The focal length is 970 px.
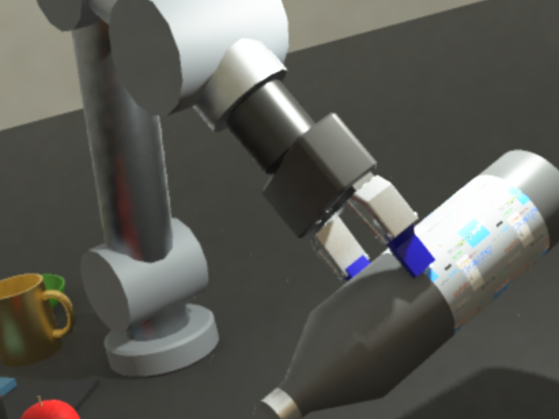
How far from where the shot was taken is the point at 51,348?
123.6 centimetres

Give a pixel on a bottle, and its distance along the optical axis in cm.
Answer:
(431, 304), 75.4 cm

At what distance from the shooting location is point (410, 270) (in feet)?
2.460

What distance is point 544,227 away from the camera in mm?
805

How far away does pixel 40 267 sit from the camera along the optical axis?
5.310ft

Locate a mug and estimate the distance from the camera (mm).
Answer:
(25, 319), 1209 mm

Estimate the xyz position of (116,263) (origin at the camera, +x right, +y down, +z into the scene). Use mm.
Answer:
(-184, 60, 1080)

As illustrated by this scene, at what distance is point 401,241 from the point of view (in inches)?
29.53

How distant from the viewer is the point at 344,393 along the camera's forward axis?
29.02 inches

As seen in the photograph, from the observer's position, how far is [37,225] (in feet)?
6.205

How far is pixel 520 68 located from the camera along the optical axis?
2350 millimetres

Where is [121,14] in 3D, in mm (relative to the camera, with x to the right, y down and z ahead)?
(-130, -161, 799)
